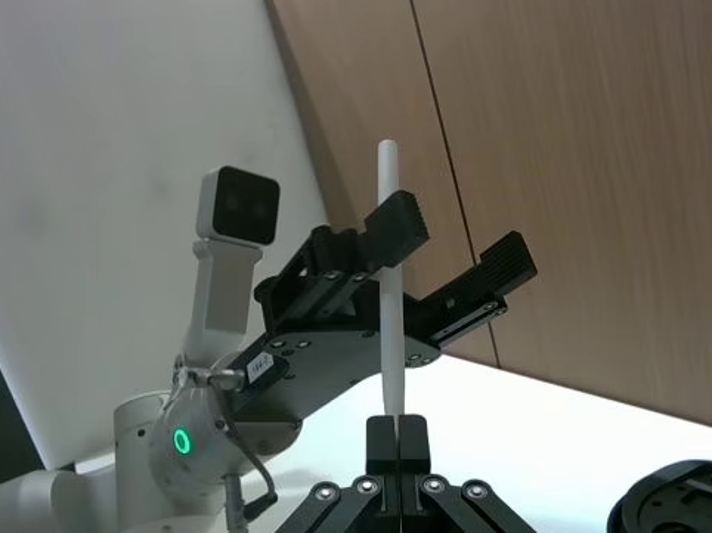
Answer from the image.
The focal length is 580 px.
Can you tell how much farther the camera is from point column 473, row 223 than from point column 395, row 424 (m)? Format: JSON
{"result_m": 0.524}
Can you tell how much farther the camera is from point column 485, row 425 than from the straw at column 389, row 281 (m)? Format: JSON
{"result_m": 0.411}
Can you tell how much farther the camera is from point column 364, row 141 than from point column 467, row 430 (m)? Format: JSON
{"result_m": 0.225}
What's nearer the camera in this picture, point column 392, row 236 or point column 511, row 294? Format: JSON
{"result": "point column 392, row 236"}
distance from the straw at column 389, row 281 to point column 392, row 236 (m)? Format: JSON
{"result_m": 0.023}
Calculate the distance from point column 364, row 141 to point column 473, row 223. Measure in m. Format: JSON
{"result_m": 0.227}
